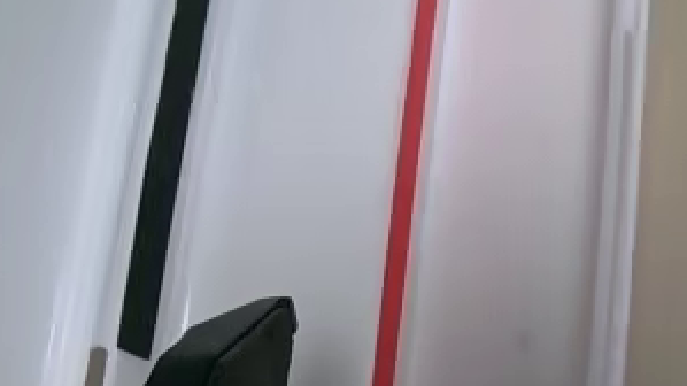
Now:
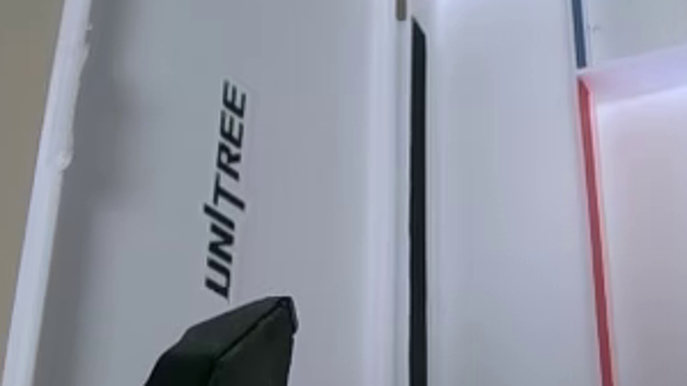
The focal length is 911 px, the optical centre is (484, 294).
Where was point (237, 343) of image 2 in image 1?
on the gripper
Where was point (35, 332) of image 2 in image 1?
out of view
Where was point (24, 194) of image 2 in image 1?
out of view
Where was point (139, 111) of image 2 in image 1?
out of view
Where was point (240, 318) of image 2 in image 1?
on the gripper
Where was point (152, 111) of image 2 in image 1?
out of view
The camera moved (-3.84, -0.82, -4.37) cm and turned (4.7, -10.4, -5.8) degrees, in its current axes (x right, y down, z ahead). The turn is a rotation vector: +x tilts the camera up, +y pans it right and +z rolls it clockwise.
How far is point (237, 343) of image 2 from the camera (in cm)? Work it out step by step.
Same point in image 1: it moves with the camera, so can't triangulate
Depth ≈ 10.4 cm
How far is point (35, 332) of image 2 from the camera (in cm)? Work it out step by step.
Same point in image 1: out of view, so can't triangulate
Depth ≈ 16.1 cm
